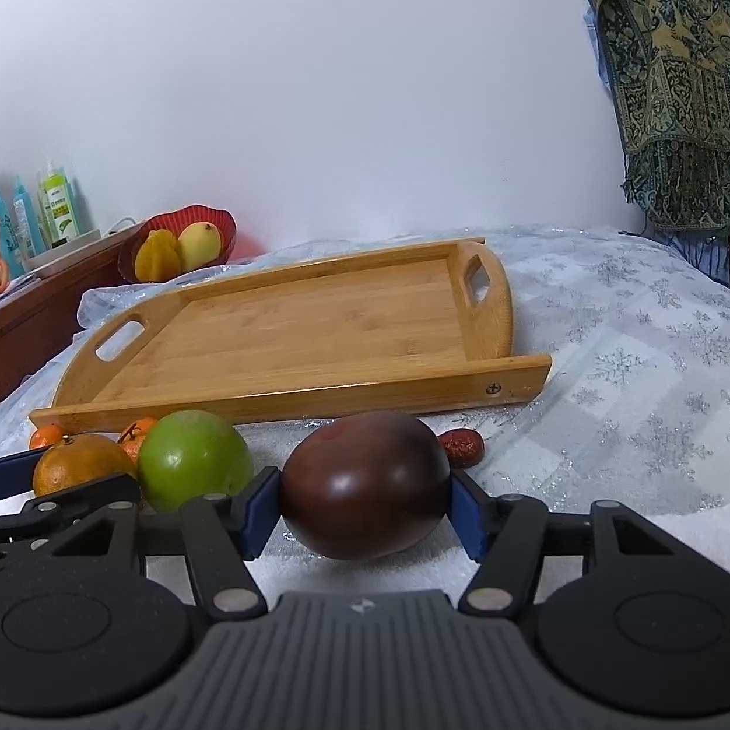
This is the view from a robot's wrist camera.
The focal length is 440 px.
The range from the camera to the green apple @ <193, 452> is 179 millimetres.
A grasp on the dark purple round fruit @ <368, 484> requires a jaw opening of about 53 millimetres.
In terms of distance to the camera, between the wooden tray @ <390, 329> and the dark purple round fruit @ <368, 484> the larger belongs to the wooden tray.
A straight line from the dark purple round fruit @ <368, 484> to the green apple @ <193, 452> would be 98 millimetres long.
